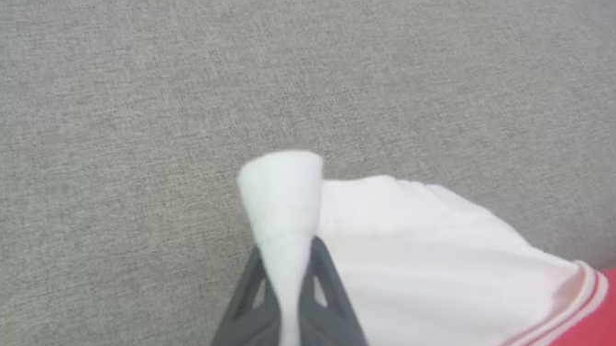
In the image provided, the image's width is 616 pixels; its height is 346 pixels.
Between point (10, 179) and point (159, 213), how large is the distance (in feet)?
0.20

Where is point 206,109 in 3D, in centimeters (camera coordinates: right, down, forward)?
(-4.8, -3.0, 21.6)

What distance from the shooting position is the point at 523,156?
0.24m

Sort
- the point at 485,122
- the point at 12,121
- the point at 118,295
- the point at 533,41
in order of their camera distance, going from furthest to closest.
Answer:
the point at 533,41 → the point at 485,122 → the point at 12,121 → the point at 118,295

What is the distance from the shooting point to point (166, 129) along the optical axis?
20.6 centimetres

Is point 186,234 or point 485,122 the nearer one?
point 186,234

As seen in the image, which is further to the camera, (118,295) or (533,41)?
(533,41)

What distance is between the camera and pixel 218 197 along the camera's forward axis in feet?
0.64

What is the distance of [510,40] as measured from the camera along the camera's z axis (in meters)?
0.29

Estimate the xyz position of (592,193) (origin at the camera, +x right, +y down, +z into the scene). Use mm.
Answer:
(152, 11, 239)

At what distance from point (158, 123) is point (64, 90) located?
45mm

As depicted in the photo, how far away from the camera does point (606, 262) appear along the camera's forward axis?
0.22 metres

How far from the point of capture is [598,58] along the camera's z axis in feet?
0.98

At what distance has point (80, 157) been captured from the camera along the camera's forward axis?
19.1cm

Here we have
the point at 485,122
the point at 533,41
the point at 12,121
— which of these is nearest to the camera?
the point at 12,121

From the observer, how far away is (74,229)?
0.18 m

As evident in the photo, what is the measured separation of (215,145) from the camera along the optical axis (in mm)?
207

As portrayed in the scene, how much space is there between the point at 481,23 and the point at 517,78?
0.04 meters

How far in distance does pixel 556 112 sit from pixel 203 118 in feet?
0.65

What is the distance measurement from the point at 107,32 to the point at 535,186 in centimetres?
23.0

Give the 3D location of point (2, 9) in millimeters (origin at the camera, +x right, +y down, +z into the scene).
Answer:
(-152, -81, 228)

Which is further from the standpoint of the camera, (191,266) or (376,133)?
(376,133)

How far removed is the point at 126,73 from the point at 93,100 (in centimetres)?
2.1
